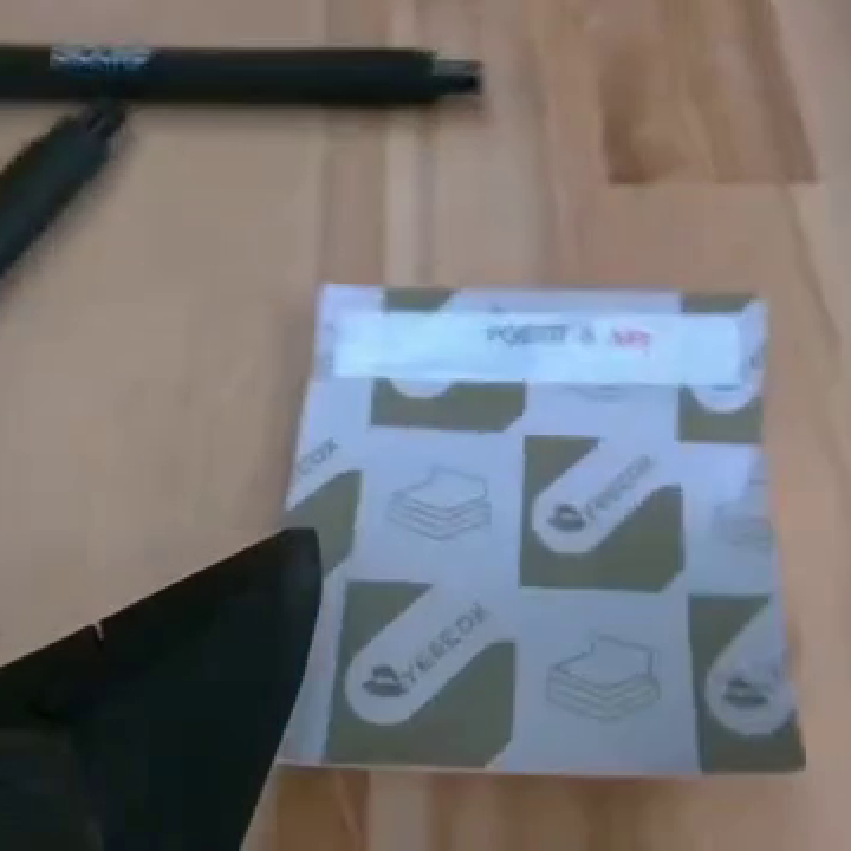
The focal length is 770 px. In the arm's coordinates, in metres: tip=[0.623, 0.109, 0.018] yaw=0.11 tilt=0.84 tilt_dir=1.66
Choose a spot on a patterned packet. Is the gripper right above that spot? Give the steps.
Patterned packet: at (547, 542)
Where the gripper would land: (606, 568)
Offset right in the picture ≈ -0.009 m
Offset up in the picture ≈ 0.004 m
Picture right, in the arm's axes = (cos(yaw), sin(yaw)) = (cos(0.11), sin(0.11)) = (0.994, 0.110)
Picture up, in the arm's axes = (-sin(yaw), cos(yaw)) = (-0.110, 0.994)
Move = offset right × picture right + offset up × picture up = -0.009 × (0.994, 0.110) + 0.004 × (-0.110, 0.994) = (-0.009, 0.003) m
New position = tip + move = (0.623, 0.109) + (-0.009, 0.003) = (0.614, 0.112) m
Length of the move = √((-0.009)² + 0.003²) = 0.009 m
Lined up (within 0.02 m)? 0.009 < 0.02, so yes
